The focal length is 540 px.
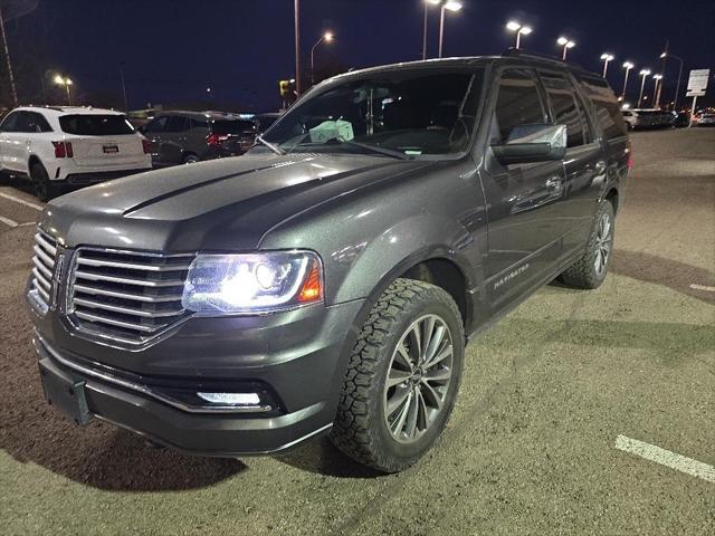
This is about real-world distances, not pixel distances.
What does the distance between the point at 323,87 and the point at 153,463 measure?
2.73 metres

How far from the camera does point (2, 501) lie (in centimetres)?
231

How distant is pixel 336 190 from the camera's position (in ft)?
7.41

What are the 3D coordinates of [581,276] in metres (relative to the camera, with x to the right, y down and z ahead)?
(1.91, 0.07, 4.62)

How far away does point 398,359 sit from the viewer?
92.7 inches

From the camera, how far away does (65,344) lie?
2.17m

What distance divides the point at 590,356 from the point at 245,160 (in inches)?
98.8

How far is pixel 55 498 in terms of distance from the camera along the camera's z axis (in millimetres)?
2326

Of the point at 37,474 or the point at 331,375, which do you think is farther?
the point at 37,474

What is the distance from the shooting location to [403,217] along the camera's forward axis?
2.28m

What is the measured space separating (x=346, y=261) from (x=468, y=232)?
85 centimetres

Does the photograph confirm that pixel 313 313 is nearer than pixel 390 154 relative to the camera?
Yes

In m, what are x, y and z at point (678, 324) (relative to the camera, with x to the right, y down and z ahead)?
(2.40, 0.42, 4.06)

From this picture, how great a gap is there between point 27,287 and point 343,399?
5.56 feet

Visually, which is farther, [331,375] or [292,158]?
[292,158]

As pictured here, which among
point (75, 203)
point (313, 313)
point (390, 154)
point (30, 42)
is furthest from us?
point (30, 42)

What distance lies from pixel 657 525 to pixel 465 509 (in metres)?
0.73

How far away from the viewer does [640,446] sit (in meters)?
2.60

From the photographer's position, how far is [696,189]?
11016mm

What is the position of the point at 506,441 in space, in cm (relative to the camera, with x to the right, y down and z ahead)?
(73, 85, 266)

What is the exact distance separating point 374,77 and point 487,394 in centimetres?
216

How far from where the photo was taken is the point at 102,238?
2.09 m

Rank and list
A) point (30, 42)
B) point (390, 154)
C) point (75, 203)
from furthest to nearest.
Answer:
point (30, 42)
point (390, 154)
point (75, 203)
